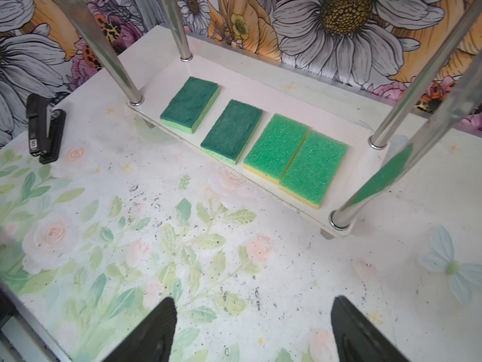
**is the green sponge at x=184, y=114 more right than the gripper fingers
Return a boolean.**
False

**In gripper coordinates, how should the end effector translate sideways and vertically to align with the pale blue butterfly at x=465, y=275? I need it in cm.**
34.4 cm right, 17.0 cm down.

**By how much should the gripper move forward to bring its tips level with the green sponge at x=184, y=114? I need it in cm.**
34.2 cm.

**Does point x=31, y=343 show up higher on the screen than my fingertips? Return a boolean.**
False.

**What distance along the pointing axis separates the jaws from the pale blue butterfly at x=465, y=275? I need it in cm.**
16.9 cm.

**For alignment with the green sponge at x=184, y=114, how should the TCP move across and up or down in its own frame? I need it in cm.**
12.7 cm left, 3.8 cm up.

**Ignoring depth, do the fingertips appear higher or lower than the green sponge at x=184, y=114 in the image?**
Lower.

